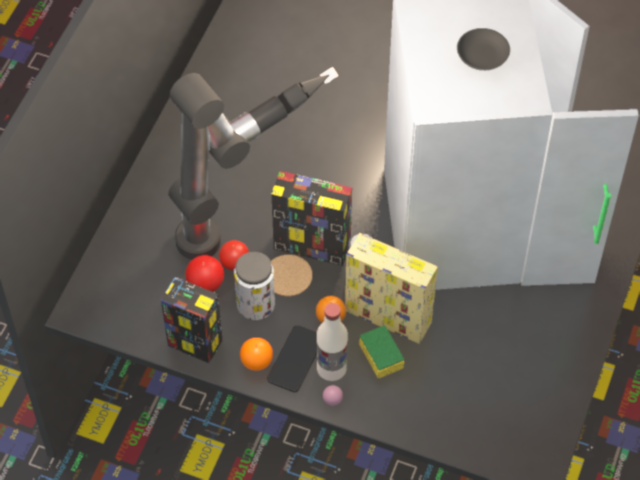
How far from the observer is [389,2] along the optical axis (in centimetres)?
394.3

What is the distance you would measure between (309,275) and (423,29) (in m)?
0.64

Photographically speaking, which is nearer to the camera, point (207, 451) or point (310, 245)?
point (310, 245)

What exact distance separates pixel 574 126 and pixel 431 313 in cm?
56.7

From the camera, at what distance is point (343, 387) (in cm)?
338.7

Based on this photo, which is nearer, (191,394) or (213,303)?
(213,303)

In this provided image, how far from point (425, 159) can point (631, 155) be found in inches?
30.10

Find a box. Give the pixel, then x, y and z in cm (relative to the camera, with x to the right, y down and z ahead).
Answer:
(311, 217), at (-1.7, -4.6, 342.3)

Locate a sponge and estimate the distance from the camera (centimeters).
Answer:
(381, 351), 338.9 centimeters

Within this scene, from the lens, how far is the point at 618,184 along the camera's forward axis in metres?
3.22

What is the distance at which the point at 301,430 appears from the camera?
4073 mm

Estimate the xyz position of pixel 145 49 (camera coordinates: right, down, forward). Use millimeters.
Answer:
(-389, -425, 3747)

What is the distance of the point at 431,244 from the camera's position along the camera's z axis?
3364 millimetres

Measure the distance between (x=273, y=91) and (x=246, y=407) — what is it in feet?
2.66

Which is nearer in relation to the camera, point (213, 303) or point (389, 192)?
point (213, 303)

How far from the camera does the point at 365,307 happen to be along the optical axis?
3432 millimetres

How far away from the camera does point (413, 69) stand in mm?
3092

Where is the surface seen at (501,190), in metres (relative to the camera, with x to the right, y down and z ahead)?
(0.348, -0.095, 3.225)

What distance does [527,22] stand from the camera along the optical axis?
10.346 feet
